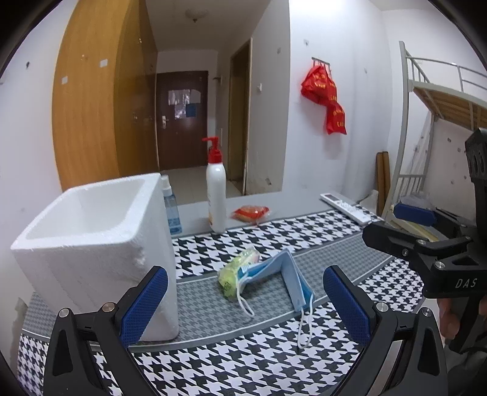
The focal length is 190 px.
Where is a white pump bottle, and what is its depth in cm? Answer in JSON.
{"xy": [216, 195], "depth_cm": 36.3}
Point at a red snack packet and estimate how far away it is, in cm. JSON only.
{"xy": [250, 212], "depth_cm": 44.9}
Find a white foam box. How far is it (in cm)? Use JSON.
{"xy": [91, 238], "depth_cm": 10.7}
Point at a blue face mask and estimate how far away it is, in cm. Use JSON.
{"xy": [286, 279], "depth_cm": 27.8}
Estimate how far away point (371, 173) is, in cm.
187.5
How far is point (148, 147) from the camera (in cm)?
239.0
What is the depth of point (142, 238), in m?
0.131
